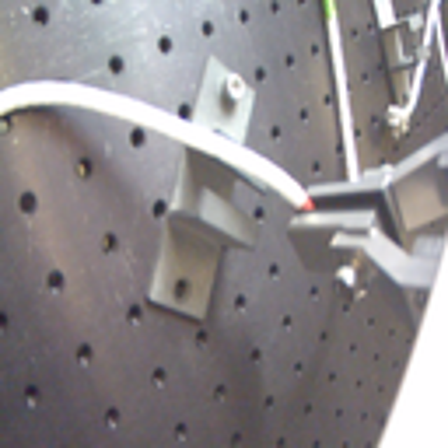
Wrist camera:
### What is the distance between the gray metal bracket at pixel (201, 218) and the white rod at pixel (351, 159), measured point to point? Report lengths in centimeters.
13.0

